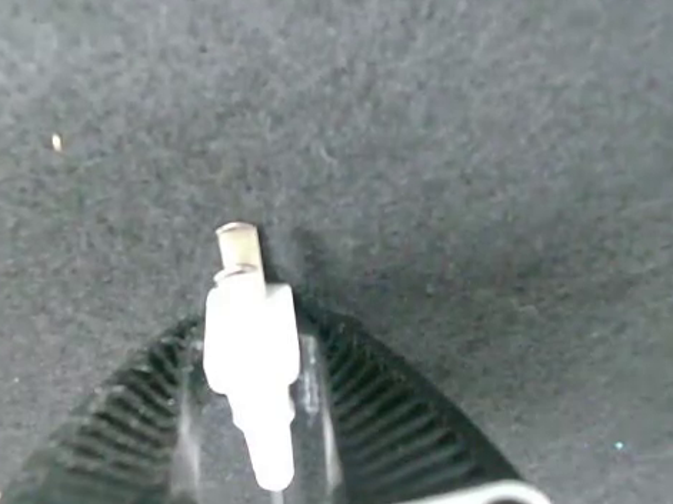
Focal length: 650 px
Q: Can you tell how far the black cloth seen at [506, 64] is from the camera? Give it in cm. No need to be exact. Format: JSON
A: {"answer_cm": 11}
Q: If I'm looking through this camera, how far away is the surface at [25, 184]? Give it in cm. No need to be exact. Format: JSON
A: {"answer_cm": 13}
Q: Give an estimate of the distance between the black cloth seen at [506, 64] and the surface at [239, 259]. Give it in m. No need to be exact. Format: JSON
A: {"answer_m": 0.06}
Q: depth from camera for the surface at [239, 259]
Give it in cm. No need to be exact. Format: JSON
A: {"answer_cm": 13}
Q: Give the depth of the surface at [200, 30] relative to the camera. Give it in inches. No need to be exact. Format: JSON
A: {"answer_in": 4}
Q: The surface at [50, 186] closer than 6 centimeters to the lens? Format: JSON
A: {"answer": false}
